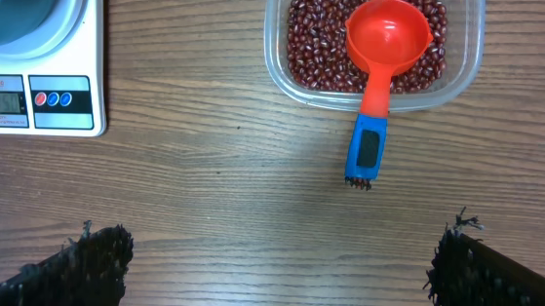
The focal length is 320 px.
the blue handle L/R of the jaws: Right.
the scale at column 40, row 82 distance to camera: 31.9 cm.
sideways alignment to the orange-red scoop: Right 8.7 cm.
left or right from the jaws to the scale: Left.
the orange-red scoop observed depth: 27.1 cm.
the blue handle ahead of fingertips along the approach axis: 11.7 cm.
